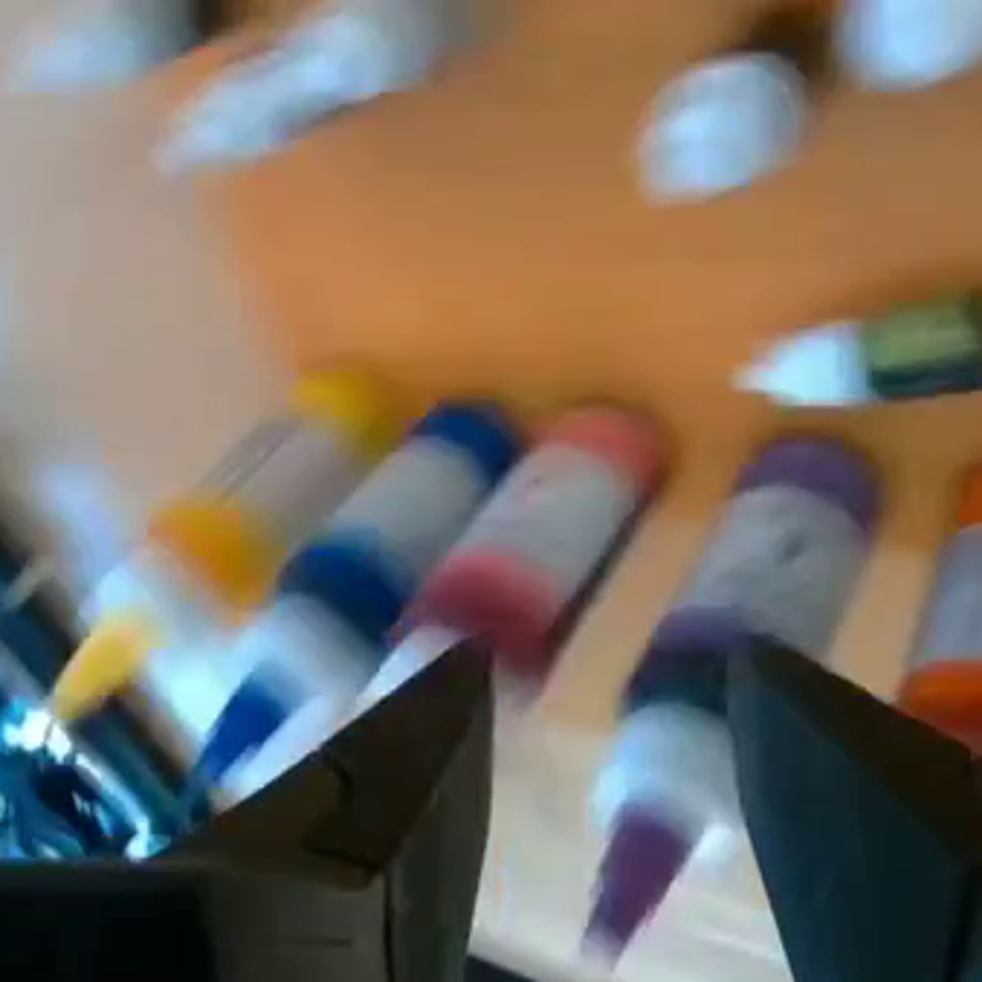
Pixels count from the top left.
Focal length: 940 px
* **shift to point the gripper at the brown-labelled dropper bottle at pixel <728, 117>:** 0.8 inches to the right, 2.6 inches up
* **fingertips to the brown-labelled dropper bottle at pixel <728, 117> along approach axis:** 2.6 inches
